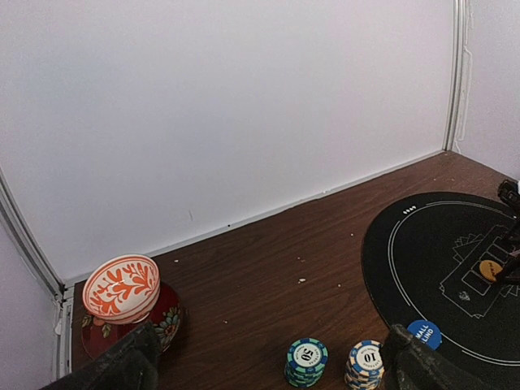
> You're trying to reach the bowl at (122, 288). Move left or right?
Left.
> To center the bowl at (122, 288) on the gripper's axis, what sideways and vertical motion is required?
It's 8.5 in left and 6.7 in down in the gripper's frame.
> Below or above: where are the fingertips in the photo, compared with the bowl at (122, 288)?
The fingertips appear below the bowl at (122, 288) in the photo.
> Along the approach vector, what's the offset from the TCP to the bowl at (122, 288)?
Something like 7.9 in.
